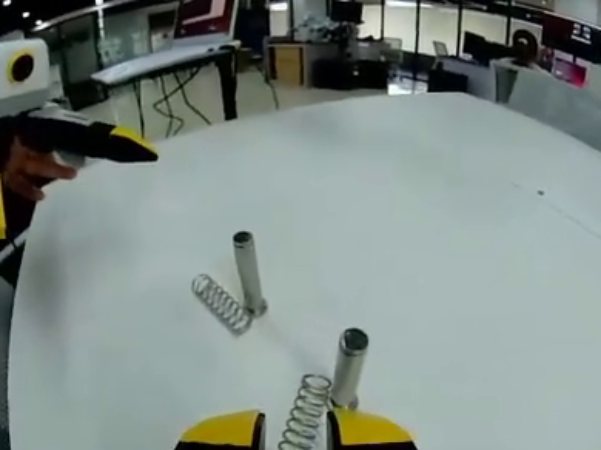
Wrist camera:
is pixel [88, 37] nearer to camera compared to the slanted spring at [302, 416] No.
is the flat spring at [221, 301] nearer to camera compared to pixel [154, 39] Yes.
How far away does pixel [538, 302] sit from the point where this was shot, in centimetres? 19.6 centimetres.
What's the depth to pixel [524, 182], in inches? 14.9 inches.
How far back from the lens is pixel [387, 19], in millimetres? 5086 millimetres.
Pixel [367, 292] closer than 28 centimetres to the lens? Yes.
